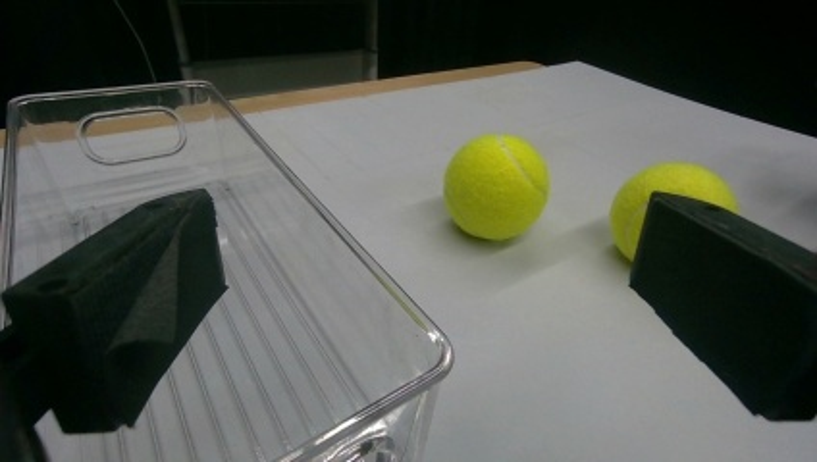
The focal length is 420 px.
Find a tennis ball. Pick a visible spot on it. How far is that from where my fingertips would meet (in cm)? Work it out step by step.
Where the fingertips would meet: at (427, 213), depth ≈ 10.8 cm
Tennis ball: at (498, 178), depth ≈ 23.9 cm
Forward = object depth − fingertip depth = 23.9 − 10.8 = 13.1 cm
Right of the fingertips ≈ 4.6 cm
Down from the fingertips ≈ -2.6 cm
Distance = √(forward² + right² + down²) = √(13.1² + 4.6² + (-2.6)²) = 14.1 cm
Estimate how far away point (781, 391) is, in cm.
6.0
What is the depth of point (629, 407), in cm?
18.4
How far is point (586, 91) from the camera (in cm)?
57.3
